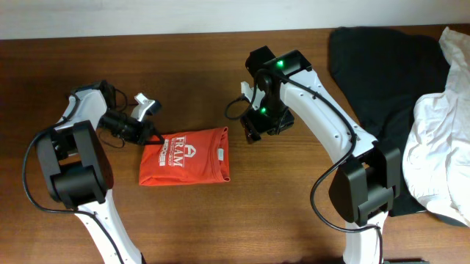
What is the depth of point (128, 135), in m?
0.85
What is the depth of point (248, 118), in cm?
73.6
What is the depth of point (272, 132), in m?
0.75
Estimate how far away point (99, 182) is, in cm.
56.0
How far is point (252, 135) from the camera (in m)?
0.75
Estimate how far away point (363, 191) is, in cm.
49.0
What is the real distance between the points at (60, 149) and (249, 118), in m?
0.37
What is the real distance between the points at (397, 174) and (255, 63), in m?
0.34
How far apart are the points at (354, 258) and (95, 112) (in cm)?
58.7
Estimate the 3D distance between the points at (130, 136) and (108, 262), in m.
0.32
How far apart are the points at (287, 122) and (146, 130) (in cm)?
37.6
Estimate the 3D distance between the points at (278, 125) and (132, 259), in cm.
40.9
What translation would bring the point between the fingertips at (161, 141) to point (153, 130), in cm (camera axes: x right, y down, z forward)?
-1.4, -3.3, -4.4
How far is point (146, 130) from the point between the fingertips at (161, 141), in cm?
7.8
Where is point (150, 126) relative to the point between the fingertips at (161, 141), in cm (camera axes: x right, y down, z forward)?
-1.0, -4.2, -8.4
